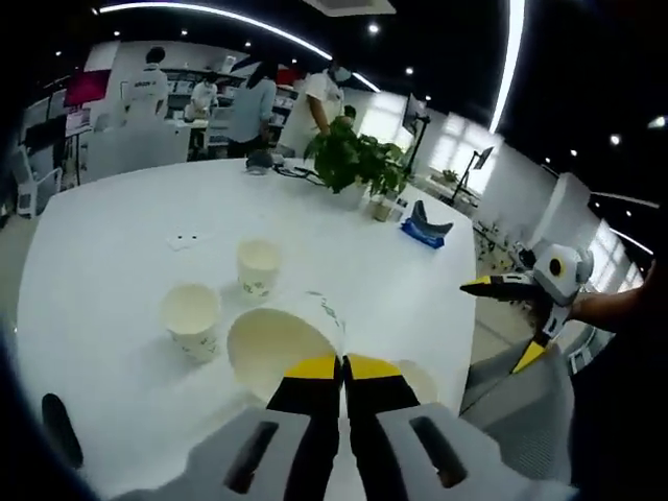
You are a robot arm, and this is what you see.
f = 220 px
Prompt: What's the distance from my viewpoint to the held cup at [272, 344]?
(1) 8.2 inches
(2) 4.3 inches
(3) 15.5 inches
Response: 2

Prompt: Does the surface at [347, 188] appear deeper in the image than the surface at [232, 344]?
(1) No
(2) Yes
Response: 2

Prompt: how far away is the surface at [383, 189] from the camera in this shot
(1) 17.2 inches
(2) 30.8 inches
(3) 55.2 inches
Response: 2

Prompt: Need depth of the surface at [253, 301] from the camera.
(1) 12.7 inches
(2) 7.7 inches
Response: 1

